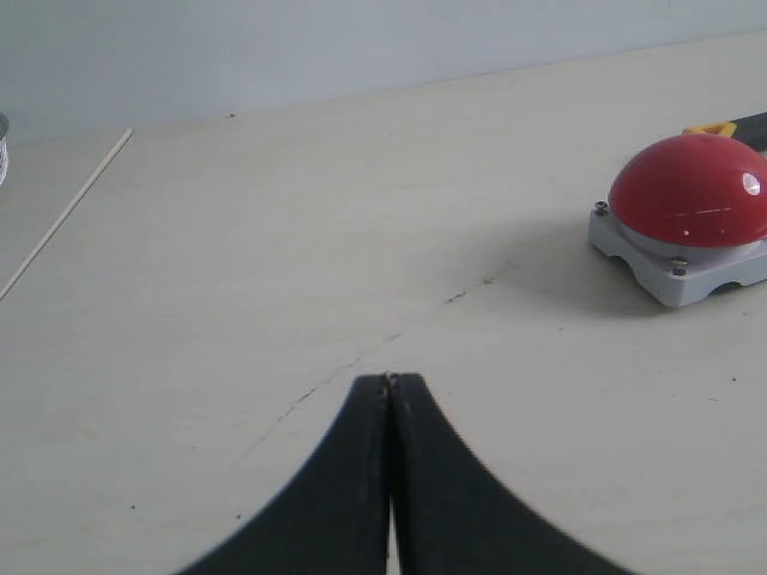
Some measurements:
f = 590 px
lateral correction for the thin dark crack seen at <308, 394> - Left
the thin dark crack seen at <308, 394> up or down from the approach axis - Down
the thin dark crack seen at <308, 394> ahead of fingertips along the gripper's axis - 182 millimetres
